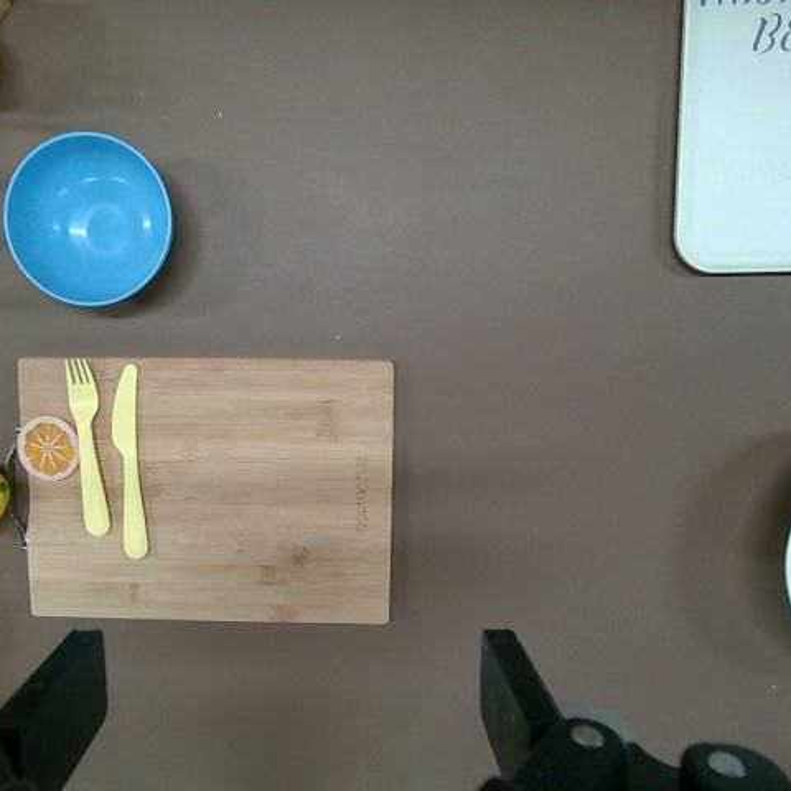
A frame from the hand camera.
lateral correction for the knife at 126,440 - Left
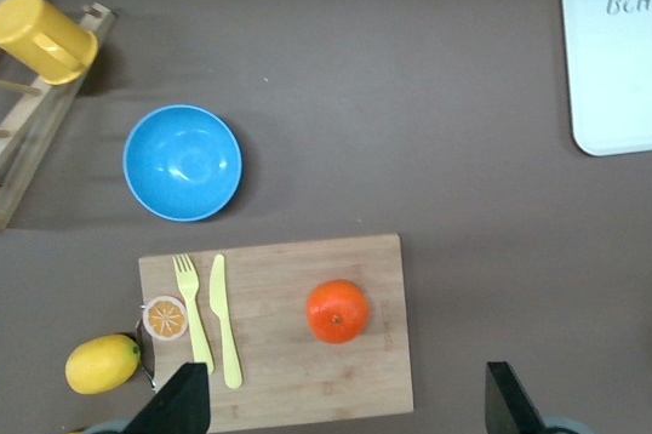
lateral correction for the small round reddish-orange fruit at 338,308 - Left
